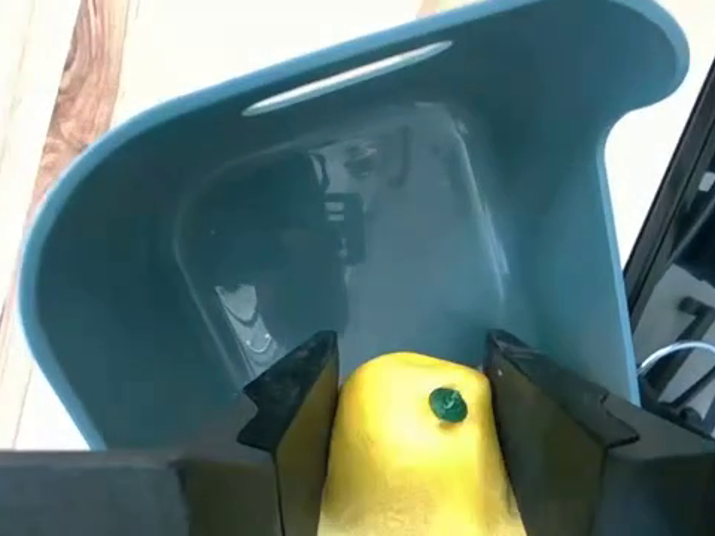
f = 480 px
Which of point [393, 134] and point [569, 396] is the camera farther from? point [393, 134]
What's the distance to point [535, 378] from the camera position in metres? Just the number. 0.078
Would point [17, 206] be more than 0.3 meters from the camera in this shot? no
In terms of distance from the camera, does point [274, 122] exceed point [466, 142]? no
Measure the straight-line distance from point [569, 396] to point [466, 142]. Report lengths in metres. Just the number. 0.122
What is the distance between the camera and point [246, 97] in metres? Just the number. 0.083
